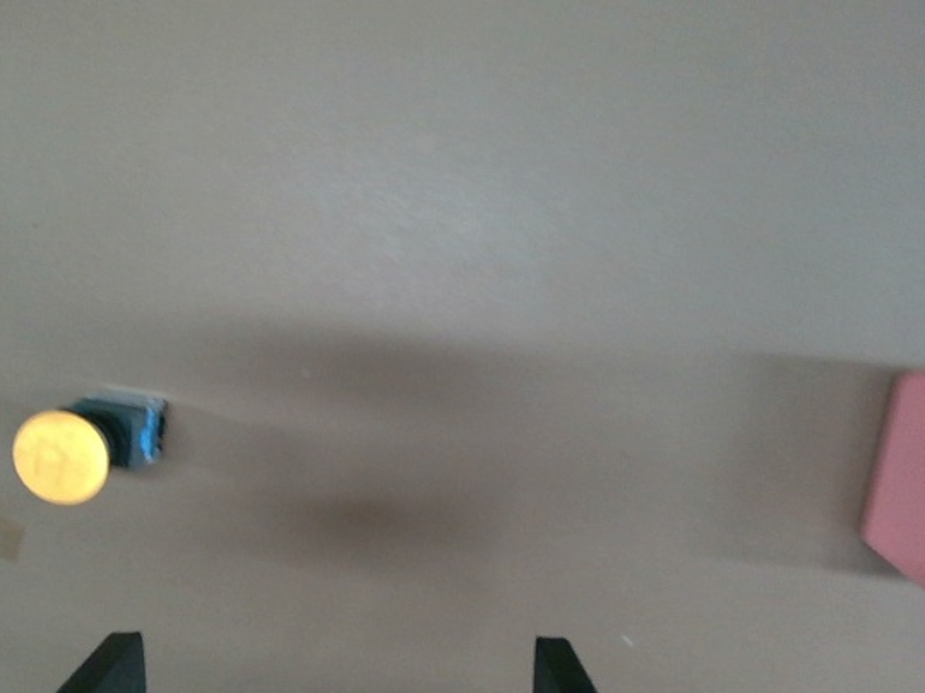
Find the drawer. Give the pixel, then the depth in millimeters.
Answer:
This photo doesn't show any drawer.
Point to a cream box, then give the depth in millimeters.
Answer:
The camera can't see the cream box from here.
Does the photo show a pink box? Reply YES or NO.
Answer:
YES
